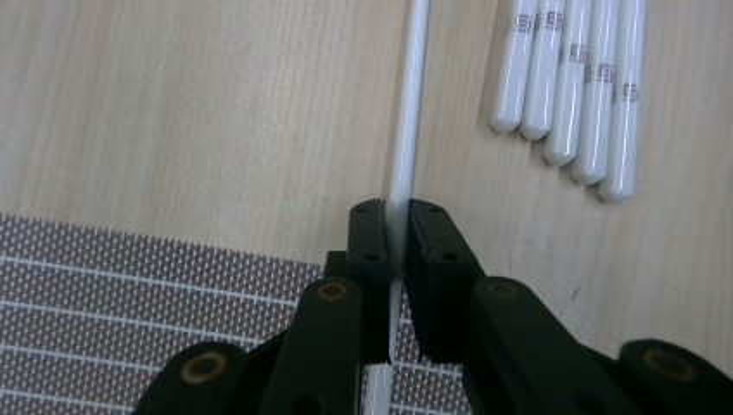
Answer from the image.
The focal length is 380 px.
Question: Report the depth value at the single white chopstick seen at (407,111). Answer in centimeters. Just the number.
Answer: 11.4

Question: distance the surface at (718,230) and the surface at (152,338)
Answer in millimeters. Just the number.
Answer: 176

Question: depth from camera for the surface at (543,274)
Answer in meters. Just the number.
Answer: 0.114

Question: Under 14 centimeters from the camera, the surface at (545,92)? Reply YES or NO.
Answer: YES

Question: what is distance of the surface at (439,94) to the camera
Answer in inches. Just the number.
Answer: 4.5

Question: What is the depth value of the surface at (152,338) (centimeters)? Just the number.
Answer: 11.1

